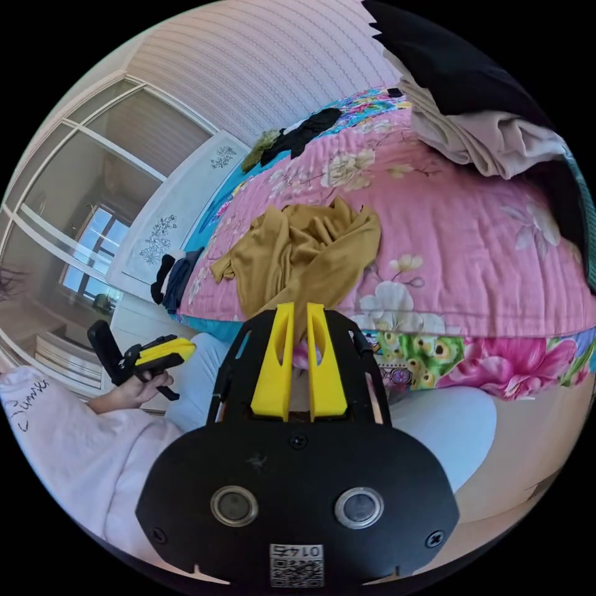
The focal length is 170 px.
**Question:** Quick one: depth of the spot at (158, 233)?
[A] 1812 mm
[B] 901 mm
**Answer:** [B] 901 mm

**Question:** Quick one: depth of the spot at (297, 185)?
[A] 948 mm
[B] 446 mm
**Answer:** [B] 446 mm

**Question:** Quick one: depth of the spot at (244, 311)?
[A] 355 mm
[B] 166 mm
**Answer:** [A] 355 mm

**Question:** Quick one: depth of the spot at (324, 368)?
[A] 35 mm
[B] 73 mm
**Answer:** [B] 73 mm

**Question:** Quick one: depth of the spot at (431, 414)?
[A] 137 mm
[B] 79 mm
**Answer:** [A] 137 mm

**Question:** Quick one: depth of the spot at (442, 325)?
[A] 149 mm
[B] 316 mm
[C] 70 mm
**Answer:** [A] 149 mm

